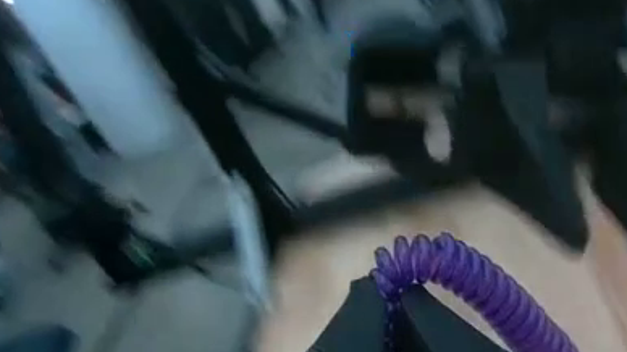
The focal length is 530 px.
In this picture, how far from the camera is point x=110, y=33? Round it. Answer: 407 cm.
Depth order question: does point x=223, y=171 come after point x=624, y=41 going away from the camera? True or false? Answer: True.
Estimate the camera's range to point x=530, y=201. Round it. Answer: 18 cm.
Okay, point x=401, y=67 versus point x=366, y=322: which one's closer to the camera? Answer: Point x=366, y=322.
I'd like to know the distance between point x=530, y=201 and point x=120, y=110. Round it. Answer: 448 cm.
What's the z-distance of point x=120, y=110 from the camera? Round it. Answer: 433 cm.
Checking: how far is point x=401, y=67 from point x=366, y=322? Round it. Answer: 16 cm.
